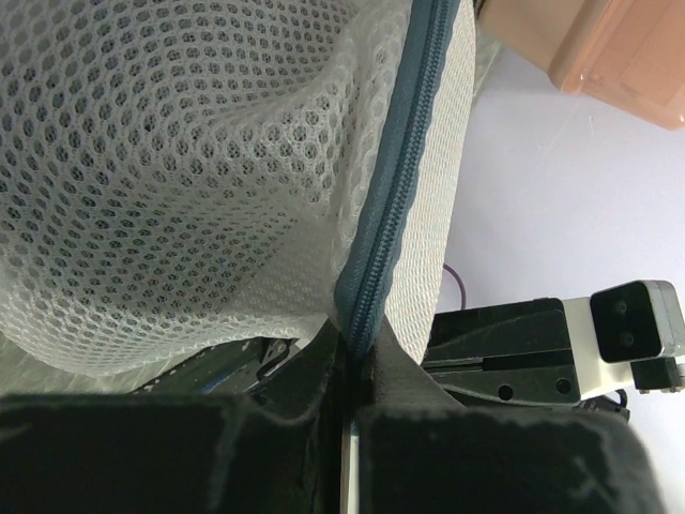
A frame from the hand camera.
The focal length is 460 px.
For the surface at (x=108, y=252) versus the surface at (x=17, y=409), closer to the camera is the surface at (x=17, y=409).
The depth of the surface at (x=402, y=118) is 4.0 inches.
Relative to the camera, the surface at (x=163, y=384) is deeper than the surface at (x=451, y=493) by 13.6 inches.
